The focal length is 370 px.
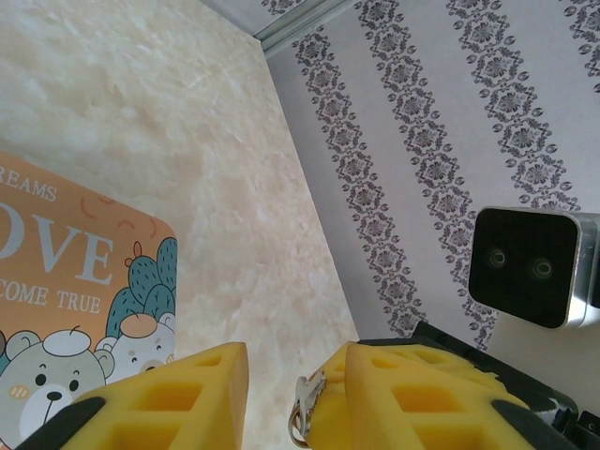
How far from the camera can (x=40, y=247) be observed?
0.162 m

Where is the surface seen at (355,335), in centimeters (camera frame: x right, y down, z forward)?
(10.5, 18.2, 62.7)

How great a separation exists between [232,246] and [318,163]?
0.352 meters

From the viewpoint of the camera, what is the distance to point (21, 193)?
162 mm

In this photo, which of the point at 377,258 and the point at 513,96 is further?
the point at 377,258

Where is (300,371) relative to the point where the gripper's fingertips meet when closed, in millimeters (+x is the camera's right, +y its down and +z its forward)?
(7, 139, 351)

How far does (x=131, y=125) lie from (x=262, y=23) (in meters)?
0.460

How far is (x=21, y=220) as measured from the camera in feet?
0.521

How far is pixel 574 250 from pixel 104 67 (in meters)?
0.365

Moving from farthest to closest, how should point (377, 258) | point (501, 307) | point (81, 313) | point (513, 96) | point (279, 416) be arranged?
point (377, 258)
point (513, 96)
point (279, 416)
point (81, 313)
point (501, 307)

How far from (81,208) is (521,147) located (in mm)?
609

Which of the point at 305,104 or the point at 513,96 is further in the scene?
the point at 305,104

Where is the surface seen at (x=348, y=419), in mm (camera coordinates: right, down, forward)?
(14, 48, 92)

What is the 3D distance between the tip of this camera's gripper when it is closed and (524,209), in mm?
104

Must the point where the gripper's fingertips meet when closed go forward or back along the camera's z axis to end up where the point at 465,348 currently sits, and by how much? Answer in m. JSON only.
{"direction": "forward", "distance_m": 0.061}

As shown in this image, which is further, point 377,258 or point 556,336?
point 377,258

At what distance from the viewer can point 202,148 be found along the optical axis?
415 millimetres

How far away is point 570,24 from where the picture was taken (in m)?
0.526

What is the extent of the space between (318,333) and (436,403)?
45.6cm

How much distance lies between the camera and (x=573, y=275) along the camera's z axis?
122 mm

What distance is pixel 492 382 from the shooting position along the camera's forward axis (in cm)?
11.8

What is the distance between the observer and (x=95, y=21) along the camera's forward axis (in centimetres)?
33.5

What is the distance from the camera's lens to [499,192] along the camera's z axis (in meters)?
0.585

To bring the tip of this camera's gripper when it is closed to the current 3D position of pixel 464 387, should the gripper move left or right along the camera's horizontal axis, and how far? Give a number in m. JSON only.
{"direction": "right", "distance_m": 0.031}

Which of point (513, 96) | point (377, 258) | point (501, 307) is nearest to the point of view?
point (501, 307)

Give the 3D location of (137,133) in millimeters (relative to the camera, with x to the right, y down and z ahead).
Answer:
(-143, -87, 336)

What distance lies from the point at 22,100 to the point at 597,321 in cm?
34.2
